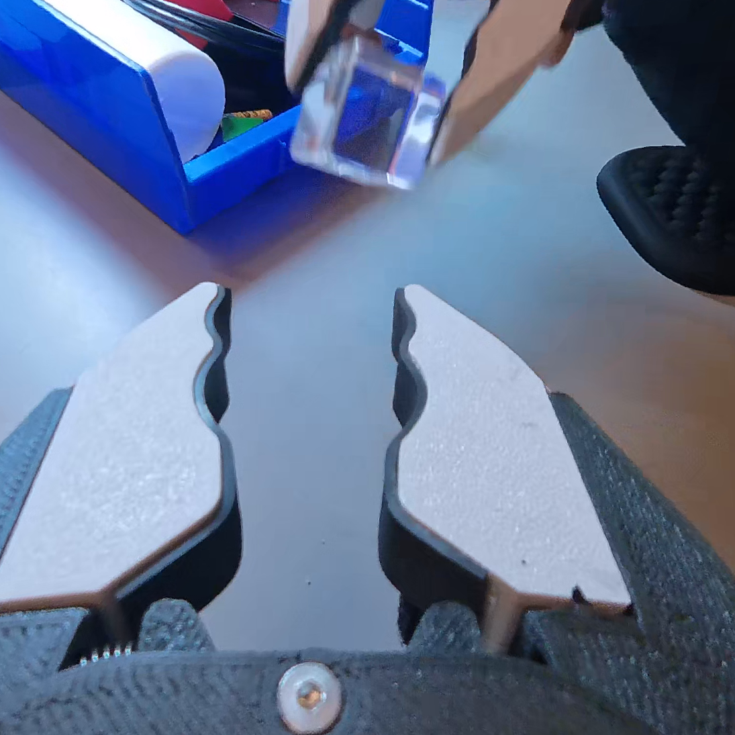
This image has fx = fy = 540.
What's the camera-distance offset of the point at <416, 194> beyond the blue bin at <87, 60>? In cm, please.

12.9

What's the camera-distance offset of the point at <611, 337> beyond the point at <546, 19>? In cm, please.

14.1

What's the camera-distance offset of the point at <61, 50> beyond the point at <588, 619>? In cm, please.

16.3

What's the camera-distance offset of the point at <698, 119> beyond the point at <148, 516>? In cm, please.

23.5

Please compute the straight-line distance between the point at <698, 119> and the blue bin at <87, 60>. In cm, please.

31.4

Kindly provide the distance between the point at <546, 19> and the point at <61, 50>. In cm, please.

21.2

